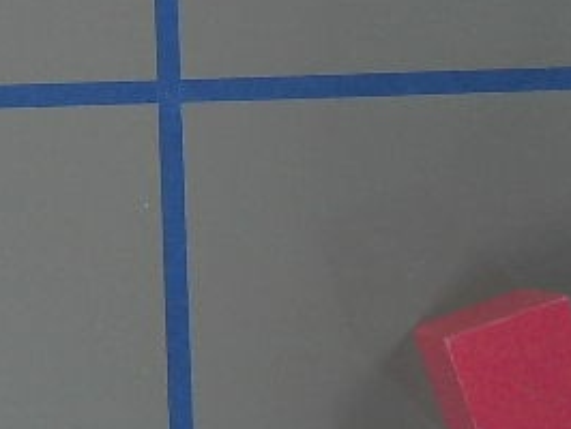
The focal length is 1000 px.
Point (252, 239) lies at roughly 425 mm from the camera.
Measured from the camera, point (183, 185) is 421 mm away.
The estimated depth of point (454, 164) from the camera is 437 mm.
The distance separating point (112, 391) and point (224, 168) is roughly 105 mm.
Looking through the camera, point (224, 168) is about 423 mm away.
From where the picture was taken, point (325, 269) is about 429 mm away.
